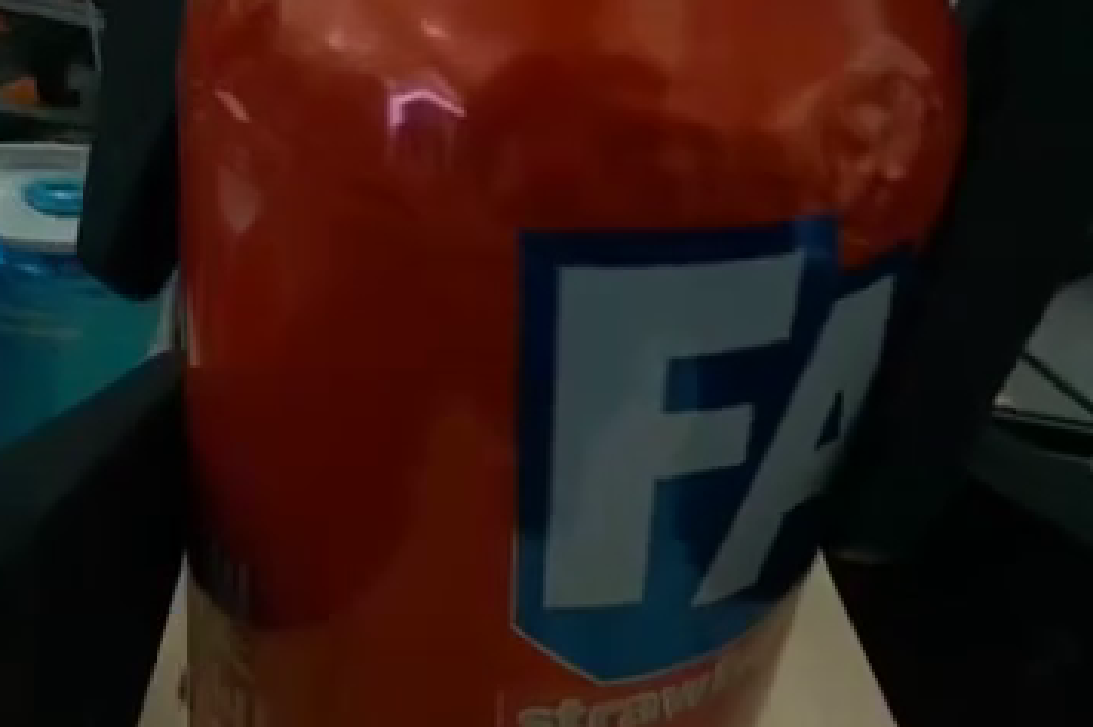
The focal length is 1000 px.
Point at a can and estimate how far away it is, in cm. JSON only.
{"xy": [572, 105], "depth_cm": 6.0}
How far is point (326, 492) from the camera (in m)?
0.073
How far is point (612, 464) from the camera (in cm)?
6.8
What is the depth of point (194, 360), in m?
0.082
